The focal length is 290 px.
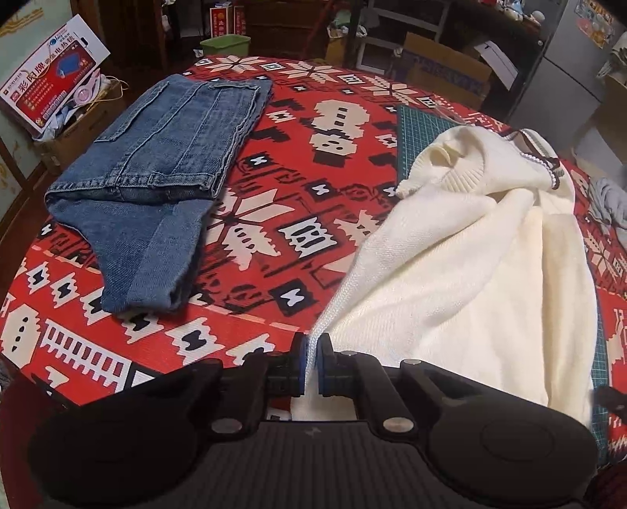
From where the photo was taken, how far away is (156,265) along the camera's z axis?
0.551 ft

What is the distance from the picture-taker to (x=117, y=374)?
15.8 centimetres

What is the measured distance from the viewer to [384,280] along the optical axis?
0.167 metres

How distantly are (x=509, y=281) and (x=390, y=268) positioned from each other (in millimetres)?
107

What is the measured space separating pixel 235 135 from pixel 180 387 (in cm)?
24.0

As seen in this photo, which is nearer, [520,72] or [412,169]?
[412,169]

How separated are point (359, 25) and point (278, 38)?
46.9cm

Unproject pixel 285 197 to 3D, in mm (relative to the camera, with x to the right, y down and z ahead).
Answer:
(-25, -65, 245)

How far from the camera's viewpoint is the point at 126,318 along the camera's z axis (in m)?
0.178

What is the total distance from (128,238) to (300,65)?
1.326 ft

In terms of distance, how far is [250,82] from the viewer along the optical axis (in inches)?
11.98

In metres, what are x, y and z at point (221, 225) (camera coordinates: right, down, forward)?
(-0.074, -0.039, 0.225)

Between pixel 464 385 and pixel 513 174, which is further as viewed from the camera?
pixel 513 174

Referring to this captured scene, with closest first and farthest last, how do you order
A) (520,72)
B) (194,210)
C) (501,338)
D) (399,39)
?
(501,338)
(194,210)
(520,72)
(399,39)

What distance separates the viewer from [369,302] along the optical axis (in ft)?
0.538

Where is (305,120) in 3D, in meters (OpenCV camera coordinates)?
(-0.010, -0.180, 0.308)

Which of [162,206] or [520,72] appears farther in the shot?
[520,72]

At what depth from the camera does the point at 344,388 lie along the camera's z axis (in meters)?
0.101

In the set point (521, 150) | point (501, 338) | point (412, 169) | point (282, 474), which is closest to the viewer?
point (282, 474)

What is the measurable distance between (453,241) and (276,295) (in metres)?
0.126

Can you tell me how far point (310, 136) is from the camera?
294 millimetres

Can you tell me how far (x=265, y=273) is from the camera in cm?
21.0

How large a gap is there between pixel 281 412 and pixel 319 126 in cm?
29.2
